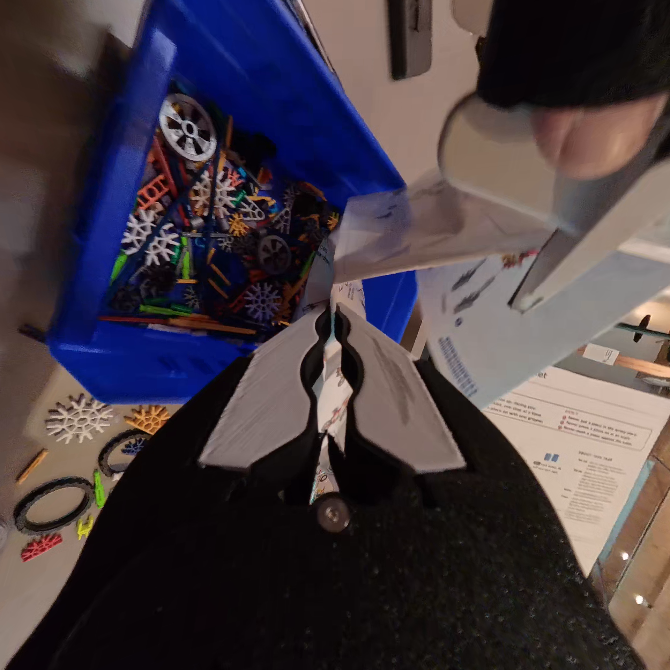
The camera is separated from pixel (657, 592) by 4314 mm.
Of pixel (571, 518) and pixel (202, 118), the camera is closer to pixel (202, 118).
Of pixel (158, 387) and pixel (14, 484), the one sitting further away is pixel (14, 484).
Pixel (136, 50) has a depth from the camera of 142 mm.
